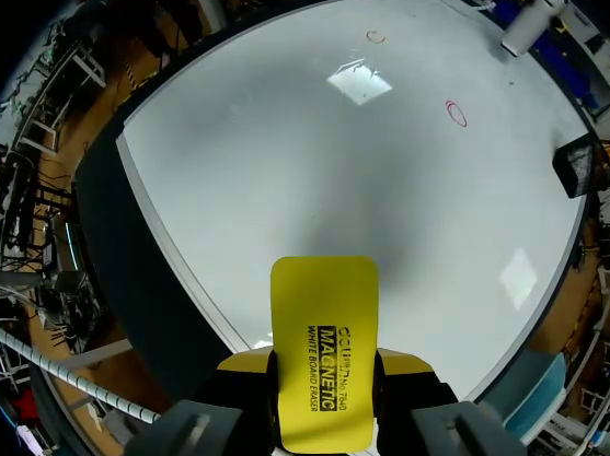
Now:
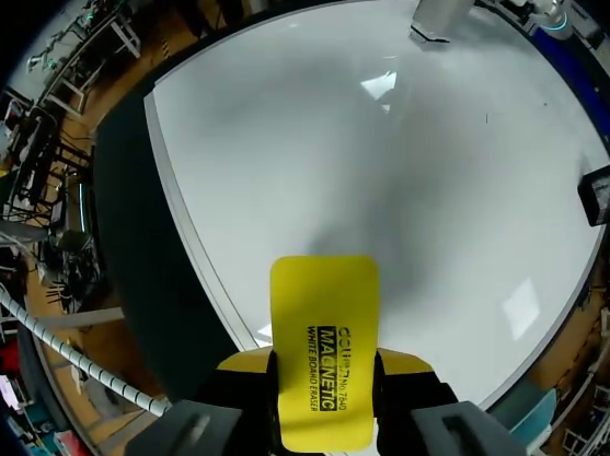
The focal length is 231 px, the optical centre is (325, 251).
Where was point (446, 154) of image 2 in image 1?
[420, 143]
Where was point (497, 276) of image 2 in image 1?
[484, 254]
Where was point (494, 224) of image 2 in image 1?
[475, 205]
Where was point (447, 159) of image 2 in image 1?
[421, 147]
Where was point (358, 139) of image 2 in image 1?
[332, 138]
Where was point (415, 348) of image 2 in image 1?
[412, 334]
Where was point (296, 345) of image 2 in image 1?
moved
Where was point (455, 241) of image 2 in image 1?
[438, 226]
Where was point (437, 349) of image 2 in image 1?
[434, 332]
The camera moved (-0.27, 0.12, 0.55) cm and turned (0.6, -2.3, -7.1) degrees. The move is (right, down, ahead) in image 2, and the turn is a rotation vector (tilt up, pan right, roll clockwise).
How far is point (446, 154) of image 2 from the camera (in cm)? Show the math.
Match in image 1: (420, 143)
Lens distortion: too large to triangulate
Depth by eye ~ 18.3 cm
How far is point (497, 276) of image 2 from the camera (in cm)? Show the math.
Match in image 1: (484, 254)
Lens distortion: too large to triangulate
Depth by eye ~ 17.3 cm
